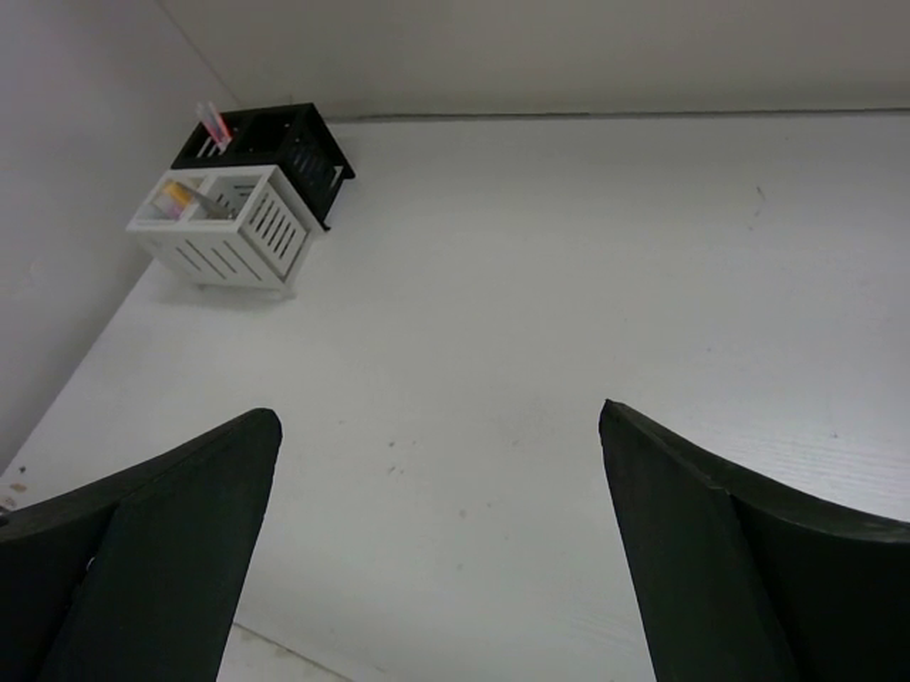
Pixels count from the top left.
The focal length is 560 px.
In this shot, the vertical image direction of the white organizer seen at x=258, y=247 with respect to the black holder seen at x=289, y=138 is down.
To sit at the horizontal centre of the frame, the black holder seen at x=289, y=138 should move right.
